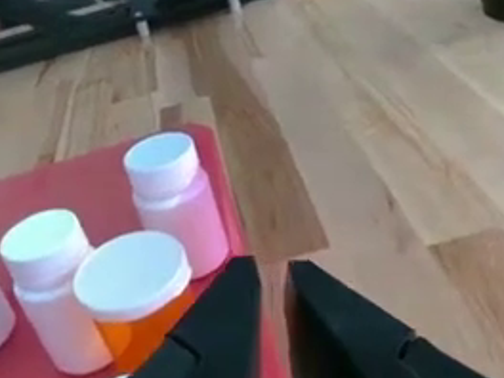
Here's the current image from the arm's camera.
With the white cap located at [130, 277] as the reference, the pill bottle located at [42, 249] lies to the left in the picture.
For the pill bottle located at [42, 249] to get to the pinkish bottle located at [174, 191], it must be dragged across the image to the right.
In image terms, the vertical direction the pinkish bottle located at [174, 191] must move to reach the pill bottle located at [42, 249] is down.
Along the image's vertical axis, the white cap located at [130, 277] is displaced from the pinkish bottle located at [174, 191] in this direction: down.
